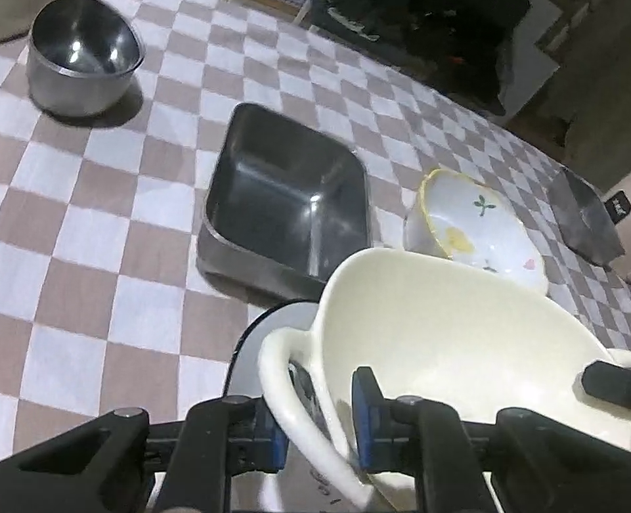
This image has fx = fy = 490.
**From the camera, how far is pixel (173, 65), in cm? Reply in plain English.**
The camera is 39.0 cm from pixel (173, 65).

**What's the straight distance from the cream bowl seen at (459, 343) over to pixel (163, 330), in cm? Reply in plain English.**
Looks like 14.9 cm.

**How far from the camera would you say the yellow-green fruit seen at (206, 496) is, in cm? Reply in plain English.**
The camera can't see the yellow-green fruit from here.

